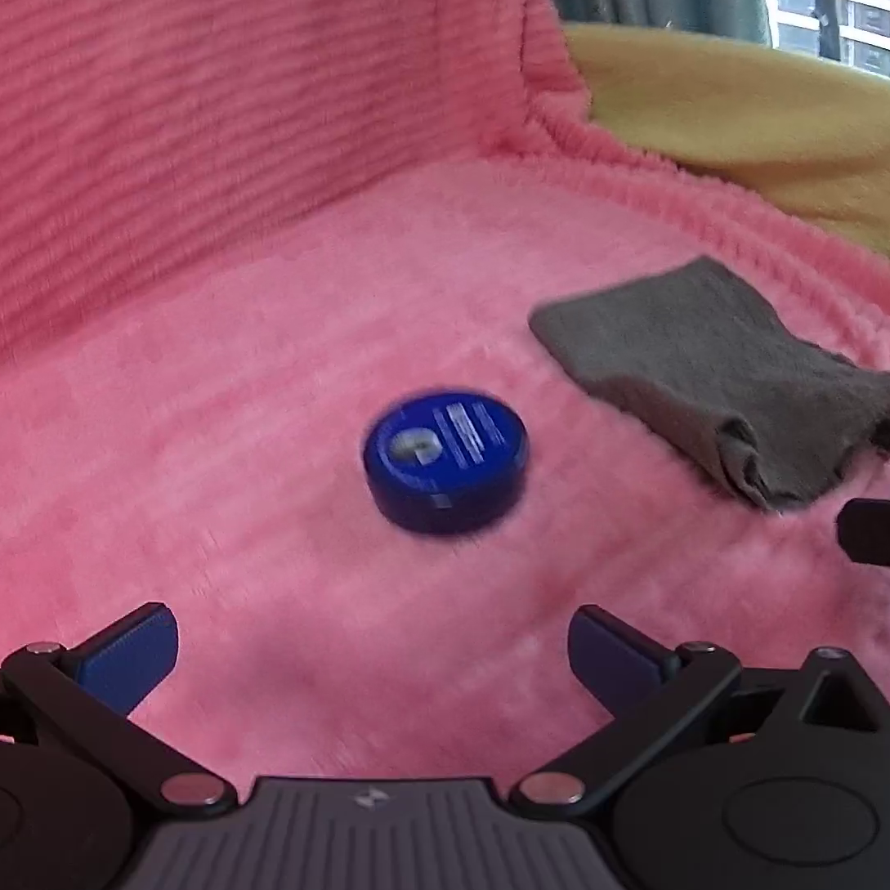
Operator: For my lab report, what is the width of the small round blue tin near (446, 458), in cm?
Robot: 6.2 cm
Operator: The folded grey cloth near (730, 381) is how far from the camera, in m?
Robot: 0.244 m
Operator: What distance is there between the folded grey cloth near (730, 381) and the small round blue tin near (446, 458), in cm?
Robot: 14.4 cm
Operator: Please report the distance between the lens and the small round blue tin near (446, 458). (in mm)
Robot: 229 mm
